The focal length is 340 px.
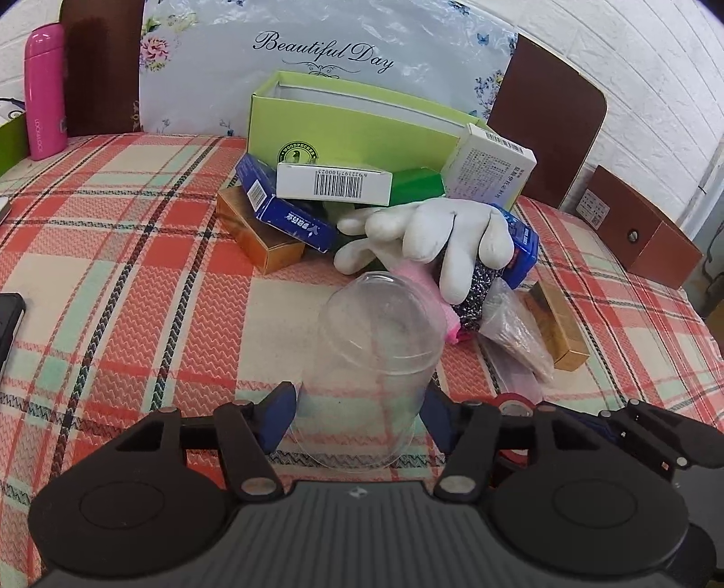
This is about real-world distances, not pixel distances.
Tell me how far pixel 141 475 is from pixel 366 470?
0.110 meters

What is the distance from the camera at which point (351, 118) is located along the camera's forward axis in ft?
0.819

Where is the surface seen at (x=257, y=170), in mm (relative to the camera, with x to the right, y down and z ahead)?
(-72, -98, 221)

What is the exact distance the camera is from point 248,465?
66 mm

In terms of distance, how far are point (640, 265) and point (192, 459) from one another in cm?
62.4

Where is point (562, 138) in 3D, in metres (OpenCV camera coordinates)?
(0.328, -0.268, 0.415)

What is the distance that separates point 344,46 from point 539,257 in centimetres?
34.6

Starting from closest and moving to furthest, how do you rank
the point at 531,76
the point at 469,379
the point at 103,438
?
the point at 103,438 < the point at 469,379 < the point at 531,76

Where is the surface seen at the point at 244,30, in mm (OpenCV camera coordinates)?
(-133, -328, 282)

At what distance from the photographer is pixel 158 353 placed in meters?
0.162

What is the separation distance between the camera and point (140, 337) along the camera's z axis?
0.540 ft

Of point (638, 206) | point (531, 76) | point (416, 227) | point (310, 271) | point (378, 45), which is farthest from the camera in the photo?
point (638, 206)

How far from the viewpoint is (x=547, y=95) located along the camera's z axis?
0.365 metres

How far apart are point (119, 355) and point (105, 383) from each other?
0.019 meters

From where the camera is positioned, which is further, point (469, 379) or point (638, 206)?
point (638, 206)

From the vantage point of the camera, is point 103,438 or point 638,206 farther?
point 638,206

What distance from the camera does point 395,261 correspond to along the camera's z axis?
7.65 inches

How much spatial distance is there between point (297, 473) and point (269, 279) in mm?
130

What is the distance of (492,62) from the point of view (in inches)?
13.12

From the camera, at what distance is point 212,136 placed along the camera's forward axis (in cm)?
36.2

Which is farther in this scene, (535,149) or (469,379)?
(535,149)

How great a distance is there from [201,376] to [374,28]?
40.9 centimetres

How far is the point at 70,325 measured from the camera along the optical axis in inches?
5.94
